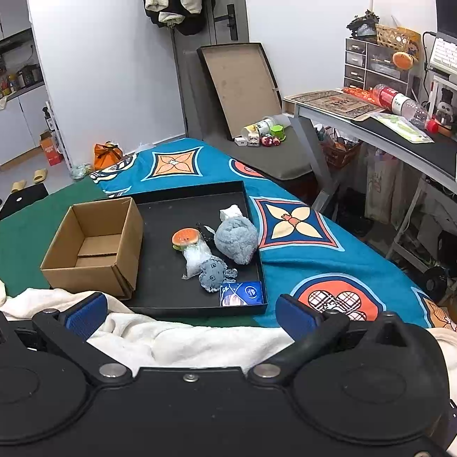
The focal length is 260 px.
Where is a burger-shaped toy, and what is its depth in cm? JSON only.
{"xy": [185, 238], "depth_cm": 52.5}
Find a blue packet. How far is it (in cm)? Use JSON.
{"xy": [241, 294], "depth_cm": 42.5}
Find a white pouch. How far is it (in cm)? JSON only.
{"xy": [195, 258], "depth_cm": 48.7}
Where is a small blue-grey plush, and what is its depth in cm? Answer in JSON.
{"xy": [211, 274], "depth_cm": 46.2}
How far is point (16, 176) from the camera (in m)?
2.171
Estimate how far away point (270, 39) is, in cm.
91.7
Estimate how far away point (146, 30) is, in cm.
139.1
